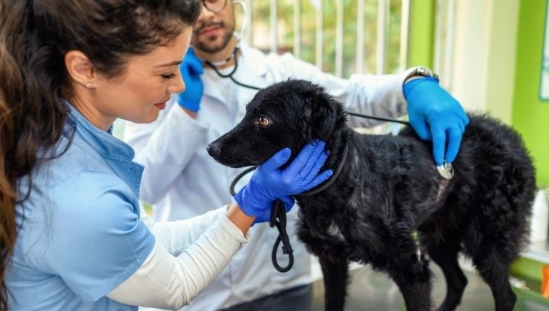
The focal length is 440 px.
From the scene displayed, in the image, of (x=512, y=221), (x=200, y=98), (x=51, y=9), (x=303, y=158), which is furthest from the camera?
(x=200, y=98)

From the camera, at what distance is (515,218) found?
1.16 meters

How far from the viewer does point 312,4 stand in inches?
96.1

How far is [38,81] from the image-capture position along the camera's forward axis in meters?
0.70

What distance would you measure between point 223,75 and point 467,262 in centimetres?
93

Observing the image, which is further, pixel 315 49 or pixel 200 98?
pixel 315 49

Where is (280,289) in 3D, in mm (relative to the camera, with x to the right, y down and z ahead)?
(19, 464, 1523)

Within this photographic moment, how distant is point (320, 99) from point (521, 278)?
1.61 m

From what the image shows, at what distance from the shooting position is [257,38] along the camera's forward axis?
8.16ft

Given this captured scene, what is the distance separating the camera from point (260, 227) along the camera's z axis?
1478 mm

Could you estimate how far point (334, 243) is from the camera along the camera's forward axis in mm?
1027

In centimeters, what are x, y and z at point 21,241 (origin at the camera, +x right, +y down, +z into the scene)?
(-42, 14, 73)

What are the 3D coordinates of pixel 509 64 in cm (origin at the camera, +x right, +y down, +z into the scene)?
(106, -41, 198)

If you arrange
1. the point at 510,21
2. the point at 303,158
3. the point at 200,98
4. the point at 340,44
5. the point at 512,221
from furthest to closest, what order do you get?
the point at 340,44 > the point at 510,21 > the point at 200,98 > the point at 512,221 > the point at 303,158

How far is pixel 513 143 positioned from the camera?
46.9 inches

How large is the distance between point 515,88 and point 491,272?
1177mm

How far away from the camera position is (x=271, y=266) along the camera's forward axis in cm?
151

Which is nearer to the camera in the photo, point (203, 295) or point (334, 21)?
point (203, 295)

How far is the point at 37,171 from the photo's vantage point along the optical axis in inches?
28.1

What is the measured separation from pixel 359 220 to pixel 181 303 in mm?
413

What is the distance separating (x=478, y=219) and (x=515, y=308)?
0.39 m

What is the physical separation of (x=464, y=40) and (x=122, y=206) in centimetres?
181
